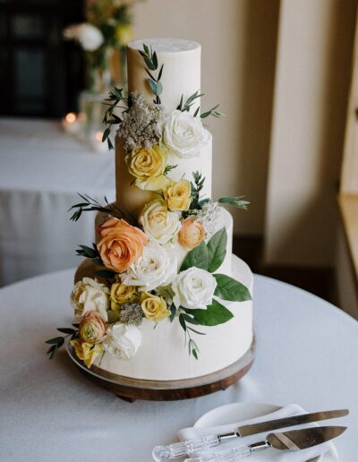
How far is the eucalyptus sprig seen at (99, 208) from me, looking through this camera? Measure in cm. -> 155.5
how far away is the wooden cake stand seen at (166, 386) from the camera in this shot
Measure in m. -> 1.541
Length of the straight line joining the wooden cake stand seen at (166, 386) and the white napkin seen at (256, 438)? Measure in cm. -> 14.7
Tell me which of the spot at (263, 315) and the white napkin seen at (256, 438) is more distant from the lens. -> spot at (263, 315)
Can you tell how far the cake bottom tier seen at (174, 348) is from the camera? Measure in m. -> 1.543
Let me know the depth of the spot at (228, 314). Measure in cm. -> 151.8
